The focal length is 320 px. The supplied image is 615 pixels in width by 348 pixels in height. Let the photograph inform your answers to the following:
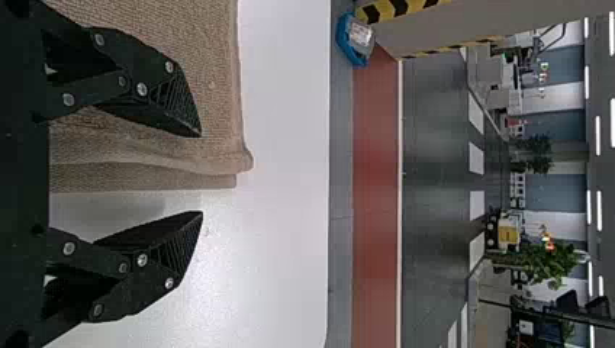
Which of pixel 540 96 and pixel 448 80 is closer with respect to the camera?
pixel 448 80

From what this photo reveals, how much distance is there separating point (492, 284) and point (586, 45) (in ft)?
29.273

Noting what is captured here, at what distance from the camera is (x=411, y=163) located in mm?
3133

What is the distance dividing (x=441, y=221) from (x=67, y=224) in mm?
4404

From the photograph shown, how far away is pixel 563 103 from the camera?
38.537 feet

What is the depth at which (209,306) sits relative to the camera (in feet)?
0.739

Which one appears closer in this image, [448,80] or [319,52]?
[319,52]

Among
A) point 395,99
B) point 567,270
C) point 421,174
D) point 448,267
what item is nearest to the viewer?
point 395,99

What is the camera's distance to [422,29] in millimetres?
2210

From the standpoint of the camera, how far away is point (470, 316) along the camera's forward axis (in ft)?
17.945

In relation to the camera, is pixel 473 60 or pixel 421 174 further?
pixel 473 60

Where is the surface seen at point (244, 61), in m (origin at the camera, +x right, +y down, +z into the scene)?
(-0.056, -0.091, 0.258)

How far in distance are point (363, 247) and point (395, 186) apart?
0.769 m

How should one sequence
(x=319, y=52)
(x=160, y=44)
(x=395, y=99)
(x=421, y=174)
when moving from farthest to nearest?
(x=421, y=174), (x=395, y=99), (x=319, y=52), (x=160, y=44)

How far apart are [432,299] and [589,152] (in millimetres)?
10856

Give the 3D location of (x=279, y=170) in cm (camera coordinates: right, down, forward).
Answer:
(-3.0, -0.2, 28.9)

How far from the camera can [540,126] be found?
12245mm

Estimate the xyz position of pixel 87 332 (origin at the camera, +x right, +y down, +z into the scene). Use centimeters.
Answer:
(-11.9, 8.5, 16.5)

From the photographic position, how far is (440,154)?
4.118m

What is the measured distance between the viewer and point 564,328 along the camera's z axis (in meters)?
9.769

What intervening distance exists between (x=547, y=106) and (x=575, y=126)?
118.4 centimetres

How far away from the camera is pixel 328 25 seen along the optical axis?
0.364 m

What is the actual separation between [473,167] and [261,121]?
22.505 feet
